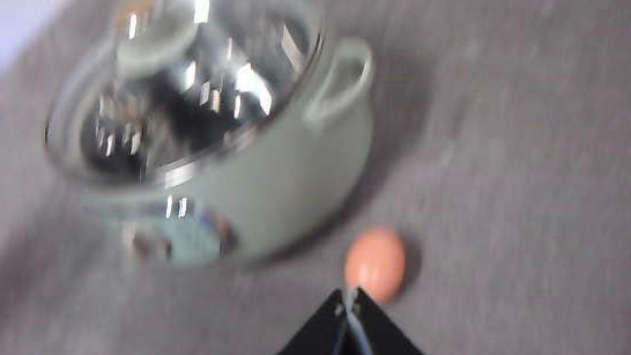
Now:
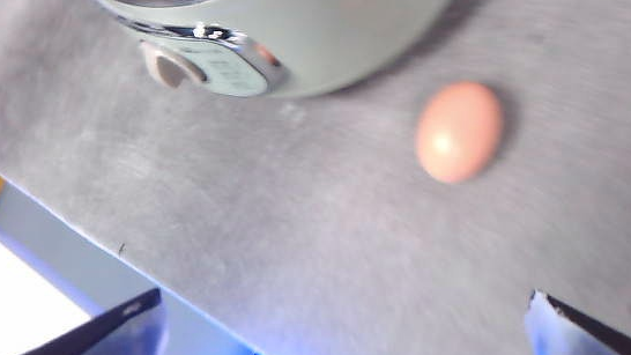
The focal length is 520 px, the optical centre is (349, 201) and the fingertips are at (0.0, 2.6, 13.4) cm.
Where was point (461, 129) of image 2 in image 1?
[380, 262]
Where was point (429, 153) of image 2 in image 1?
[357, 283]
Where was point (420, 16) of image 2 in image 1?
[333, 190]
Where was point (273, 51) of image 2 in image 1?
[227, 216]
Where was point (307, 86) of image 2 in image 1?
[254, 248]
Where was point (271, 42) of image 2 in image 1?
[226, 209]
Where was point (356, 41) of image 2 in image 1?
[289, 206]
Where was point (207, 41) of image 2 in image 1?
[174, 218]
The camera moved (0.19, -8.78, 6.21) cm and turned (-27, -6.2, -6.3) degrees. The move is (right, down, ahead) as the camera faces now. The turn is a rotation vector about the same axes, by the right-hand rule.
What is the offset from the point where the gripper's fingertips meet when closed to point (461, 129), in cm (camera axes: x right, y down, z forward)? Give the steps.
In image 1: (380, 262)
Lens distortion: small
With the camera's turn undone = (380, 262) rotated by (27, 6.2, 6.3) degrees = (448, 15)
Parallax in y = 15 - 129 = -114 px
Pixels from centre = 15 - 201 = -186 px
Depth = (focal length * move down - pixels from centre * move ahead) / parallax = (520 * (-8.78) - (-186) * 6.21) / (-114) = (-4565.6 - (-1155.06)) / (-114) = -3410.54 / (-114) = 29.9 cm
Right of the camera = (x - centre x) * depth / focal length = (461 - 349) * 29.9 / 520 = 6.4 cm
Down from the camera = (y - centre y) * depth / focal length = (129 - 201) * 29.9 / 520 = -4.1 cm
Offset = (right, down, depth) - fingertips = (6.4, -4.1, 29.9) - (0.0, 2.6, 13.4) = (6.4, -6.7, 16.5) cm
If I closed now, would that point be between the fingertips? no
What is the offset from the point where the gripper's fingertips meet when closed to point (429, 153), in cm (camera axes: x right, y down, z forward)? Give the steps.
In image 1: (357, 283)
Lens distortion: small
With the camera's turn undone = (357, 283) rotated by (27, 6.2, 6.3) degrees = (421, 35)
Parallax in y = 35 - 153 = -118 px
Pixels from centre = 35 - 201 = -166 px
Depth = (focal length * move down - pixels from centre * move ahead) / parallax = (520 * (-8.78) - (-166) * 6.21) / (-118) = (-4565.6 - (-1030.86)) / (-118) = -3534.74 / (-118) = 30.0 cm
Right of the camera = (x - centre x) * depth / focal length = (429 - 349) * 30.0 / 520 = 4.6 cm
Down from the camera = (y - centre y) * depth / focal length = (153 - 201) * 30.0 / 520 = -2.8 cm
Offset = (right, down, depth) - fingertips = (4.6, -2.8, 30.0) - (0.0, 2.6, 13.4) = (4.6, -5.4, 16.6) cm
If I closed now, would that point be between the fingertips? no
